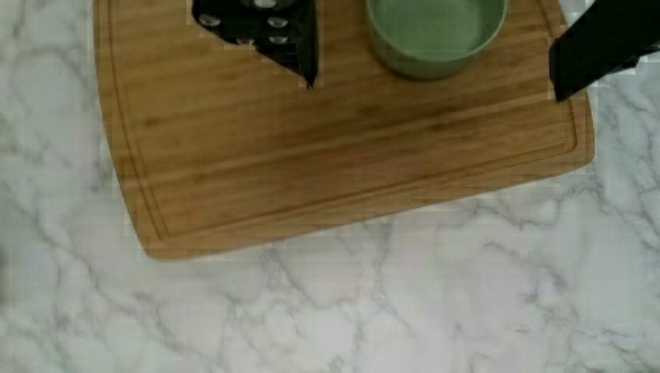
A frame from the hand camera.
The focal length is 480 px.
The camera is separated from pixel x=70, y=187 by 42.6 cm.
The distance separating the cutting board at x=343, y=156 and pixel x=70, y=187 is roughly 24.2 cm.
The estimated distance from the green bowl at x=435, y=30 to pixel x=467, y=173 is 13.5 cm.
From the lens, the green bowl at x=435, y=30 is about 44.1 cm away.
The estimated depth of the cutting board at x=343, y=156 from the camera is 42.0 cm.
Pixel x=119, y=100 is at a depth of 42.4 cm.
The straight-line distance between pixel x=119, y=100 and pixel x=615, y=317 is 47.7 cm.
